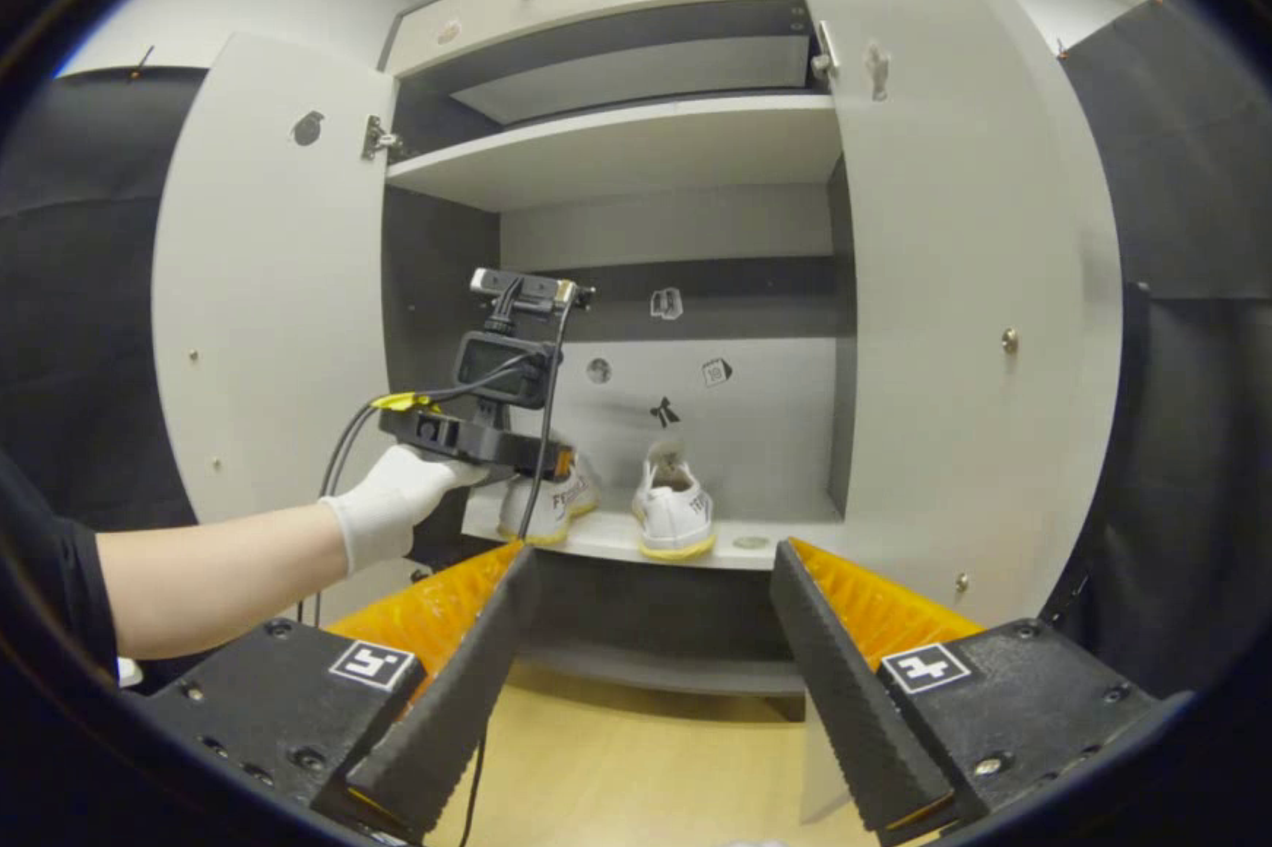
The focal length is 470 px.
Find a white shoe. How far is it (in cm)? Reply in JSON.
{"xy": [671, 507], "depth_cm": 37.8}
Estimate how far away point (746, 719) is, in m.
0.435
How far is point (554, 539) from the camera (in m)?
0.432
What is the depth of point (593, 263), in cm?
66.6
